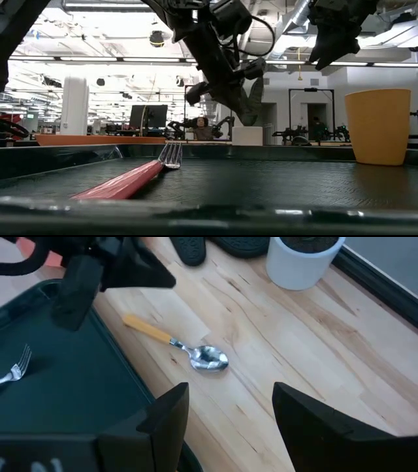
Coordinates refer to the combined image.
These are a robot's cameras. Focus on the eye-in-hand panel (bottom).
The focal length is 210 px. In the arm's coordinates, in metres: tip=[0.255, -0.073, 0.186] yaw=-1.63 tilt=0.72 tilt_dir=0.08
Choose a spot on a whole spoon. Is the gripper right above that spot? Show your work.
Whole spoon: pixel (179, 344)
Where the gripper would land: (235, 417)
Gap right in the picture ≈ -0.081 m
Gap up in the picture ≈ 0.108 m
Picture right, in the arm's axes = (cos(yaw), sin(yaw)) = (cos(-1.63), sin(-1.63)) = (-0.059, -0.998)
Picture up, in the arm's axes = (-sin(yaw), cos(yaw)) = (0.998, -0.059)
Move = gap right × picture right + gap up × picture up = -0.081 × (-0.059, -0.998) + 0.108 × (0.998, -0.059) = (0.113, 0.074) m
Target = tip + move = (0.255, -0.073) + (0.113, 0.074) = (0.368, 0.001) m
Length of the move = √(0.113² + 0.074²) = 0.135 m
Lined up (within 0.02 m)? 0.135 ≥ 0.02, so no
